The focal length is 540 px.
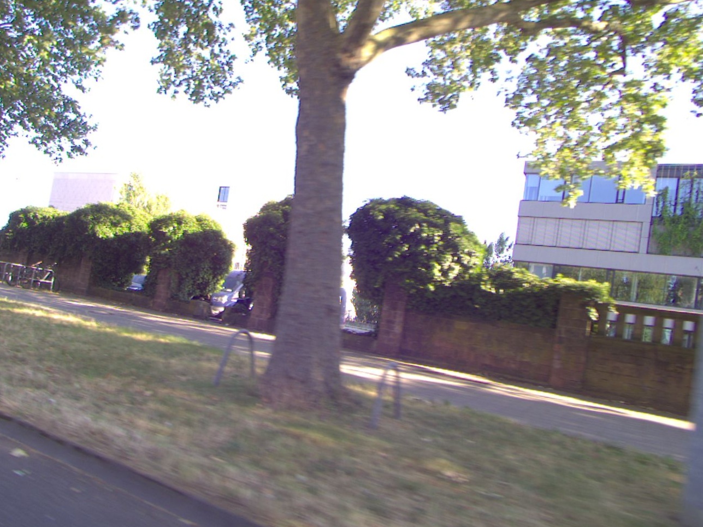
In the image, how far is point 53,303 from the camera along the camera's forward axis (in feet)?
54.0

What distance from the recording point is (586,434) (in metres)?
8.41

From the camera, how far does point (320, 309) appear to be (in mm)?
6462

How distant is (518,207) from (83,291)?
123 feet

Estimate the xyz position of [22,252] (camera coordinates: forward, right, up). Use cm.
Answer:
(2444, -1556, 53)

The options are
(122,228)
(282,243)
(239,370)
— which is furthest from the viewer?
(122,228)

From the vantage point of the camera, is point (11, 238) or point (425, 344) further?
point (11, 238)

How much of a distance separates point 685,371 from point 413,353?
6350 mm

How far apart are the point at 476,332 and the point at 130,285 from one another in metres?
16.1

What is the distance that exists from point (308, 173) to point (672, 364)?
10312 mm

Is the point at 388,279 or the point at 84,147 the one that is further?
the point at 84,147

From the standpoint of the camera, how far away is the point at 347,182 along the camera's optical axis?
22.4ft

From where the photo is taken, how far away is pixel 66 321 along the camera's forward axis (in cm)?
1123

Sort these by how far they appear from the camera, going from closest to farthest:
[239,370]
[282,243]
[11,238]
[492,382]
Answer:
1. [239,370]
2. [492,382]
3. [282,243]
4. [11,238]

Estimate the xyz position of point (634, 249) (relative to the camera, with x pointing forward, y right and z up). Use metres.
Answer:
(44.38, 22.26, 1.01)

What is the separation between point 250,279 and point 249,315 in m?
1.22

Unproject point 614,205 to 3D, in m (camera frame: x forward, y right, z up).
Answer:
(45.36, 21.12, 4.47)

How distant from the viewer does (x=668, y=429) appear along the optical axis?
1009 centimetres

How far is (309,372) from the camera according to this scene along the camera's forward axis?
6307 millimetres

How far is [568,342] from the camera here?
1357 centimetres

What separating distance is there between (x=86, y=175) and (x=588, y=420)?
252 ft

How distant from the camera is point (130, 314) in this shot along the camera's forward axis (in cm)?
1651

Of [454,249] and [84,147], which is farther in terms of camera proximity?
[84,147]
